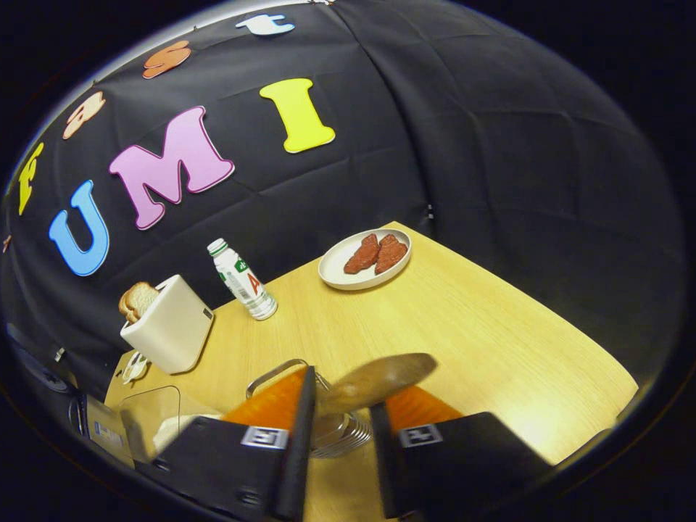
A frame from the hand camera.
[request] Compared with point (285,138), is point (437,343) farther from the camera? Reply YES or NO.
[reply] NO.
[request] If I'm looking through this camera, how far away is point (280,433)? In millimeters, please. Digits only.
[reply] 61
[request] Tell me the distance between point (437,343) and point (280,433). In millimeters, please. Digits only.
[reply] 239
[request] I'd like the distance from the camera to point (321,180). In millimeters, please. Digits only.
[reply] 655
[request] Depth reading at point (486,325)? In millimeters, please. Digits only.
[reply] 245
